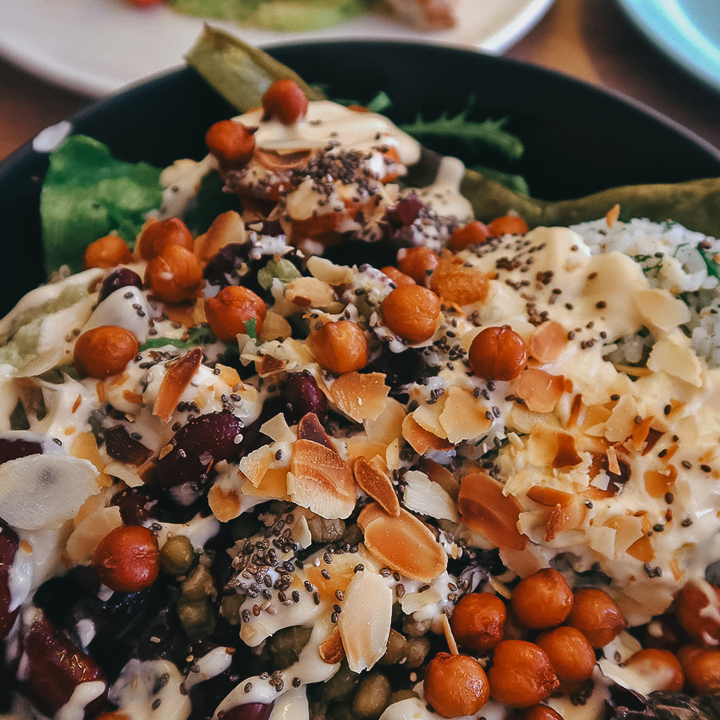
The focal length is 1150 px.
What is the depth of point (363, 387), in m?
0.181
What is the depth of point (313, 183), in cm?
20.1
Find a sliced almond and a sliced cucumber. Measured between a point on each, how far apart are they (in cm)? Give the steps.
Sliced almond: at (41, 490), depth ≈ 16.9 cm
Sliced cucumber: at (300, 15), depth ≈ 28.9 cm
Offset across the image ≈ 11.0 cm
Depth offset = 28.9 − 16.9 = 12.0 cm
Straight-line distance = √(offset across the image² + depth offset²) = √(11.0² + 12.0²) = 16.3 cm
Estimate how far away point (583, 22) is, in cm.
29.6
